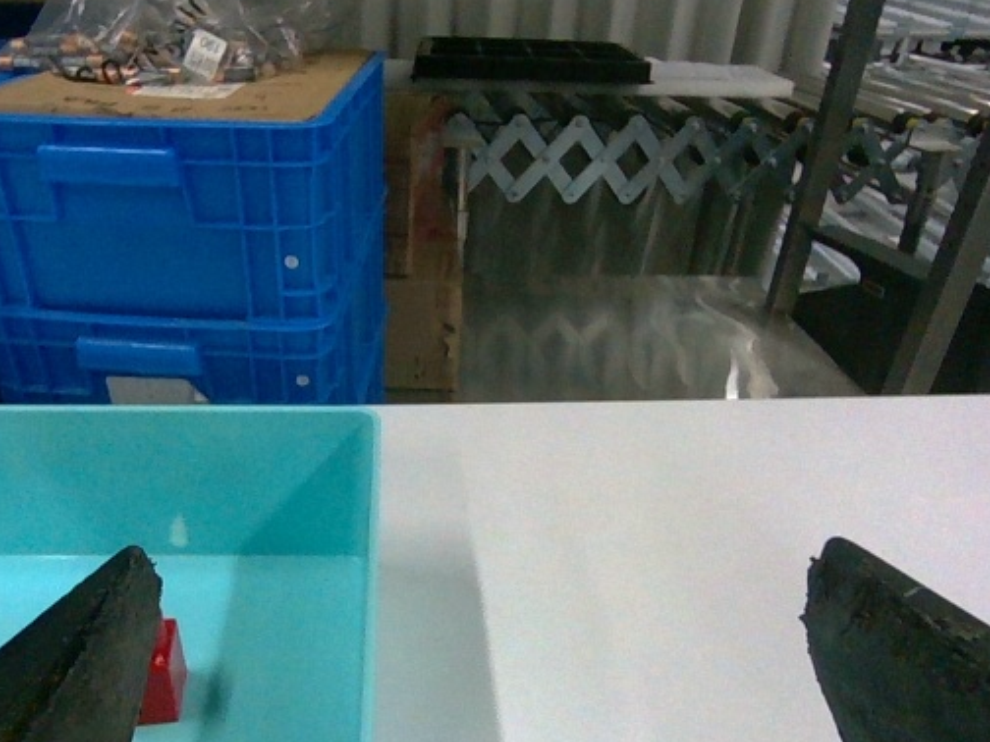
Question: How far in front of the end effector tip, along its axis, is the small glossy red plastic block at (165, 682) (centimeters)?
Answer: about 16.5cm

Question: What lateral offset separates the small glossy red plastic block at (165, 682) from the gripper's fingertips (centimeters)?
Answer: left 12.1cm

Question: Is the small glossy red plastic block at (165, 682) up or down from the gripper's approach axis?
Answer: down

